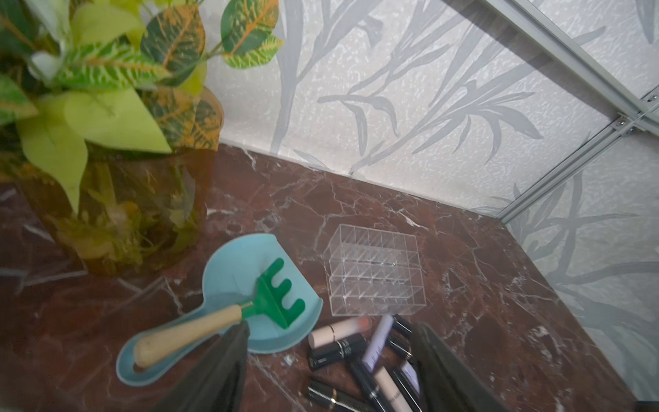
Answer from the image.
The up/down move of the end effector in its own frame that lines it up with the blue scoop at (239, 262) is 4.7 inches down.
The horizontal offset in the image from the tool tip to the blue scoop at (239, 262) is 4.8 inches to the left.
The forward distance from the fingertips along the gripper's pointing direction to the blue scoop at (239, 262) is 7.3 inches.
